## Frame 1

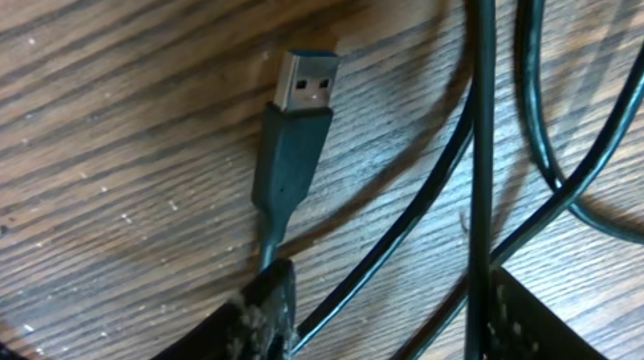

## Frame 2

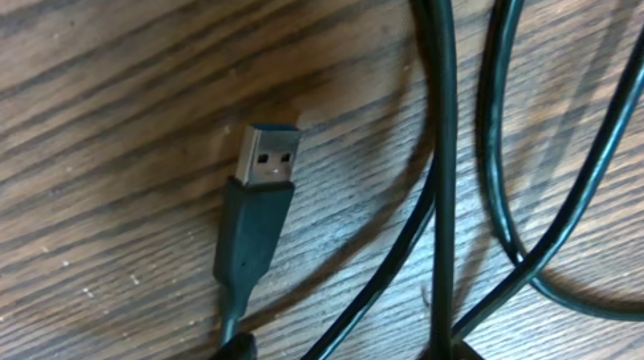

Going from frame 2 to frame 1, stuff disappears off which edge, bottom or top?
Top.
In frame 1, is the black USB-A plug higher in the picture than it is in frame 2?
Yes.
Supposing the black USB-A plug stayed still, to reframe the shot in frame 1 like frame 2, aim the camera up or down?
Up.
